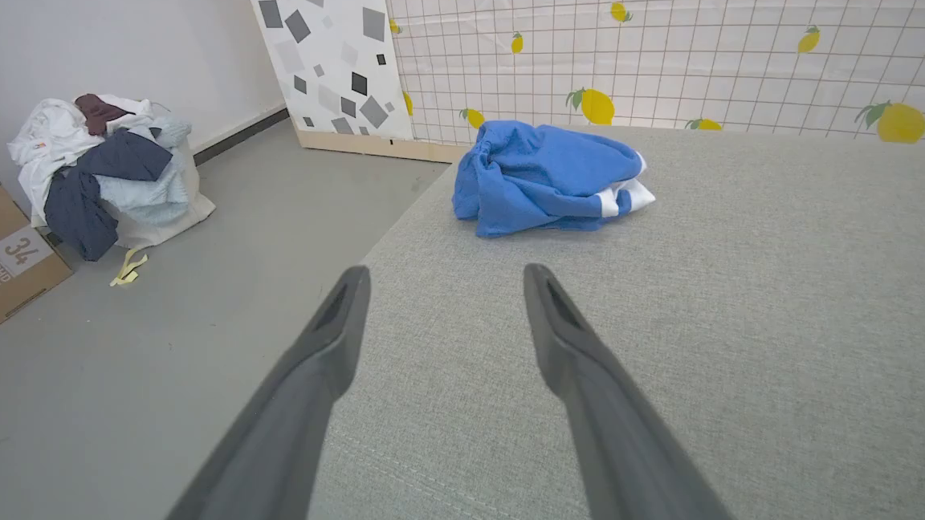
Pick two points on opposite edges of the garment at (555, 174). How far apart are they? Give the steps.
True size ≈ 16.0 cm
Edge pixels: (454, 182), (645, 167)
Size in the image = √((645 − 454)² + (182 − 167)²) = 192 px
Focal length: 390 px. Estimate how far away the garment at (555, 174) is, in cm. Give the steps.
Distance = focal length × true size ÷ size in the image = 390 × 16.0 ÷ 192 = 32.5 cm
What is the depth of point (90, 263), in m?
1.195
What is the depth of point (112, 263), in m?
1.167
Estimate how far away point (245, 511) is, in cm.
5.1
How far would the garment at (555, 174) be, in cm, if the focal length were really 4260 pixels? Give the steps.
Distance = focal length × true size ÷ size in the image = 4260 × 16.0 ÷ 192 = 355.0 cm
